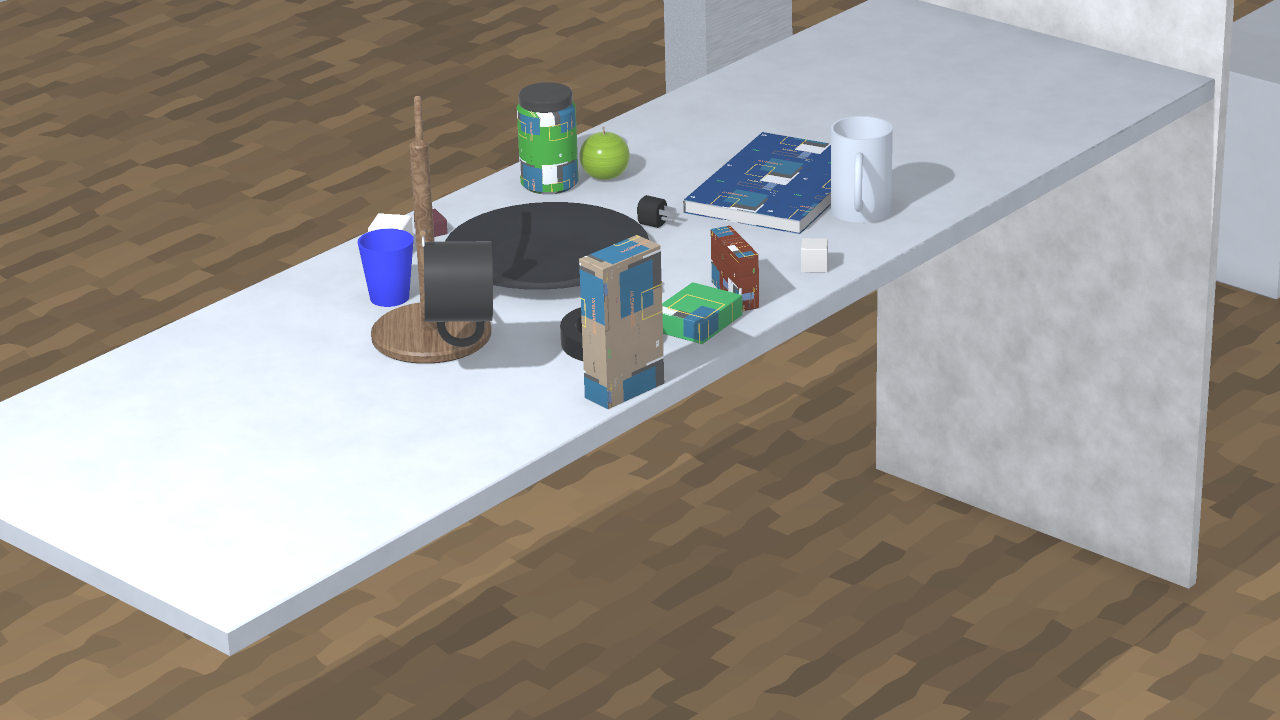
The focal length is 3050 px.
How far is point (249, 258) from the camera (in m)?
5.661
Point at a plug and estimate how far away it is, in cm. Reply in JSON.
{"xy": [654, 211], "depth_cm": 377.5}
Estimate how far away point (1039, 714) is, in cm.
425.9
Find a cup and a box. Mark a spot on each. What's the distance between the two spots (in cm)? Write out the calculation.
Cup: at (387, 265), depth ≈ 358.4 cm
Box: at (735, 266), depth ≈ 356.1 cm
Gap across the image ≈ 40.8 cm
Depth gap = 358.4 − 356.1 = 2.3 cm
Distance = √(gap across the image² + depth gap²) = √(40.8² + 2.3²) = 40.9 cm
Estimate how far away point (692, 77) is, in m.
5.145
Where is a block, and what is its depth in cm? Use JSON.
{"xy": [814, 255], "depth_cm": 365.8}
